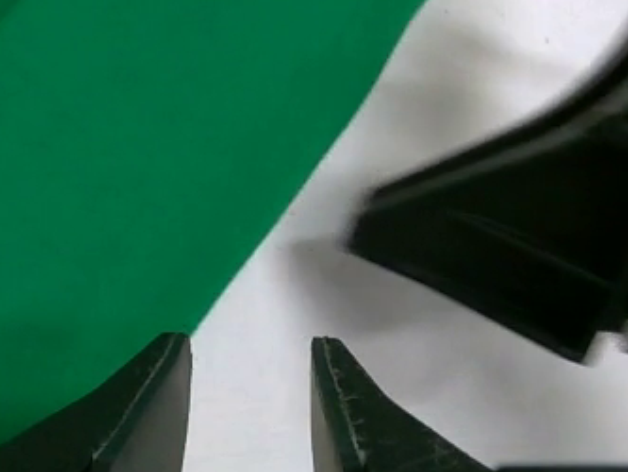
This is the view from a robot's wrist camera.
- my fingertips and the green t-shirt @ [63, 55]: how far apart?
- 107 millimetres, roughly.
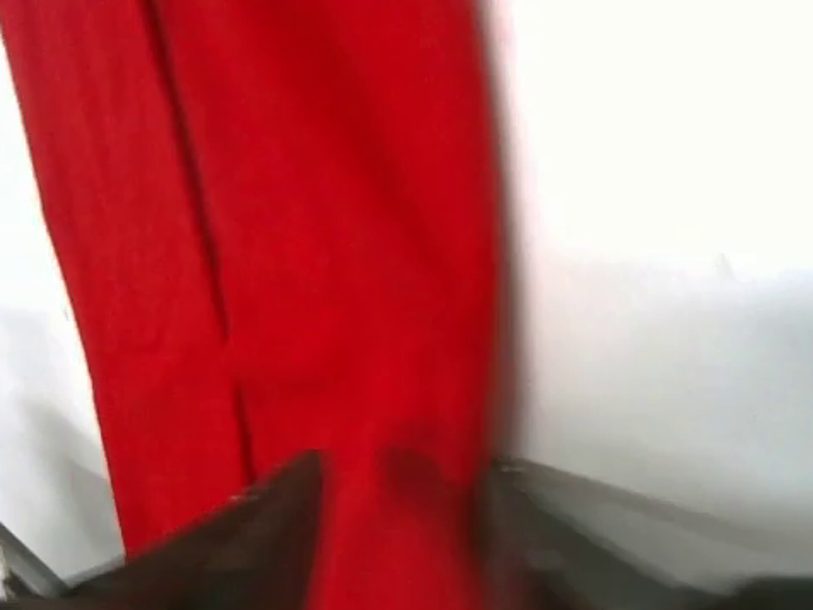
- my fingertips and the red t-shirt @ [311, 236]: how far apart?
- 64 millimetres, roughly.
